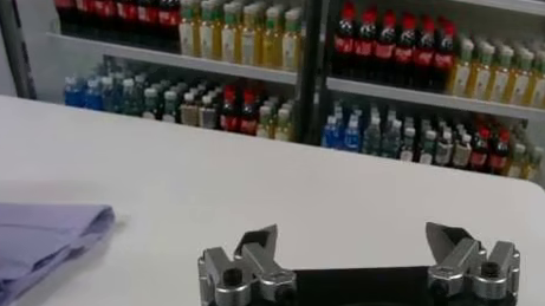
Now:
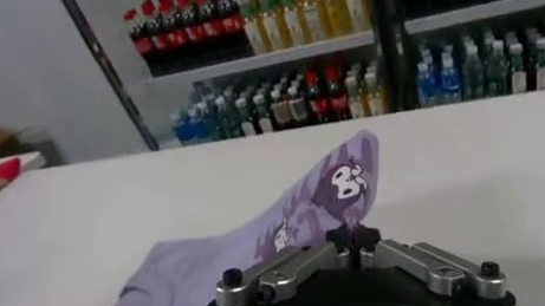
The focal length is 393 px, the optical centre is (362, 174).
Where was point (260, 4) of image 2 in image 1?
[203, 12]
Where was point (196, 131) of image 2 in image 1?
[90, 103]
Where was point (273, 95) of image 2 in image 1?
[186, 97]
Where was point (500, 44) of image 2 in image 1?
[399, 124]
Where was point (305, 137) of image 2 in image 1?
[206, 138]
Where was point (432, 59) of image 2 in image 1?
[341, 116]
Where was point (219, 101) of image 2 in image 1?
[127, 82]
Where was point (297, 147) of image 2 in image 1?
[196, 143]
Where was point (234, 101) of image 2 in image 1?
[144, 88]
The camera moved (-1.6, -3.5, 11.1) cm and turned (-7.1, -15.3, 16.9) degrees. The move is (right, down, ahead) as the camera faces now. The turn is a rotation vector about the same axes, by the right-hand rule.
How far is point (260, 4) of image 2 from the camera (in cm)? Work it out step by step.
In image 1: (203, 12)
Lens distortion: small
Without the rotation = (203, 12) rotated by (7.1, 15.3, -16.9) degrees = (265, 7)
Shift in x = 265 - 260 = 5 px, too small to triangulate
Depth ≈ 127.5 cm
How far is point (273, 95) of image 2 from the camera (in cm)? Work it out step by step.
In image 1: (186, 97)
Lens distortion: small
Without the rotation = (186, 97) rotated by (7.1, 15.3, -16.9) degrees = (277, 91)
Shift in x = 277 - 273 = 4 px, too small to triangulate
Depth ≈ 142.7 cm
